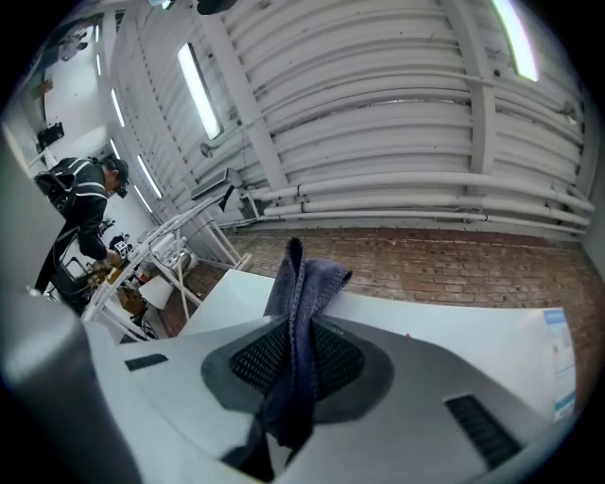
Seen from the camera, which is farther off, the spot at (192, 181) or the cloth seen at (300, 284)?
The spot at (192, 181)
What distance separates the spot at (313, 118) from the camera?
Around 104.4 cm
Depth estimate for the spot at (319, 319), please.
Around 9.8 cm
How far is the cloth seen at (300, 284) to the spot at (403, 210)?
Around 116.3 cm
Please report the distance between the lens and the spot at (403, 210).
Around 92.5 cm
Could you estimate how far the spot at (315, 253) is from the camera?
Around 114.3 cm
